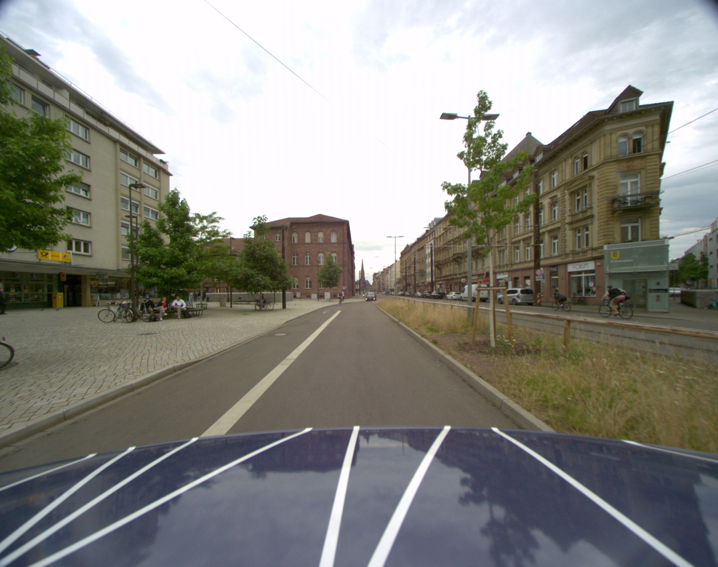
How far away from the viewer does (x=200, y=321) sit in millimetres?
15013

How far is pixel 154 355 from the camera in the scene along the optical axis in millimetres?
7113

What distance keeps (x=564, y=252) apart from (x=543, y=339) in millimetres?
24653

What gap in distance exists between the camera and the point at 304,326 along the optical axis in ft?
43.4

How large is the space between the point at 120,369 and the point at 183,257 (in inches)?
498

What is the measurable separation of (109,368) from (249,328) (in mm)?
6450

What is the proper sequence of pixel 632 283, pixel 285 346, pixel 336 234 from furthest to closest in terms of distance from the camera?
pixel 336 234 > pixel 632 283 > pixel 285 346

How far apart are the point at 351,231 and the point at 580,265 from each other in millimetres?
49069

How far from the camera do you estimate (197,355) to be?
23.2 feet

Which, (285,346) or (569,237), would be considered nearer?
(285,346)

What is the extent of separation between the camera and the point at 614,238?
879 inches

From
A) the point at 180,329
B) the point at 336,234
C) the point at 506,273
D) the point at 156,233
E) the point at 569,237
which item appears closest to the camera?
the point at 180,329

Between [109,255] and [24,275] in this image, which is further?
[109,255]

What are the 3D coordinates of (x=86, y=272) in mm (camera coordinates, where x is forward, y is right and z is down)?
(24833, -25314, -990)

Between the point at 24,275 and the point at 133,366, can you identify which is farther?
the point at 24,275

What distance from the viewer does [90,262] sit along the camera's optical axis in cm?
2600

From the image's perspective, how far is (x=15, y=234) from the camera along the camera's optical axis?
569 cm

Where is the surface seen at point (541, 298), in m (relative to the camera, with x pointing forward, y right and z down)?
(30.50, 20.56, 1.75)

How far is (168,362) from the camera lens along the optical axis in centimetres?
638

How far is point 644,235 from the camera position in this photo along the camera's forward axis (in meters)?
21.6

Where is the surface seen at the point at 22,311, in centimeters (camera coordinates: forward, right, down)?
(1914, -2429, 207)

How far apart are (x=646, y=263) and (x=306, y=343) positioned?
21.7 m

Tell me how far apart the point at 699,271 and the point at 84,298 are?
125255 mm
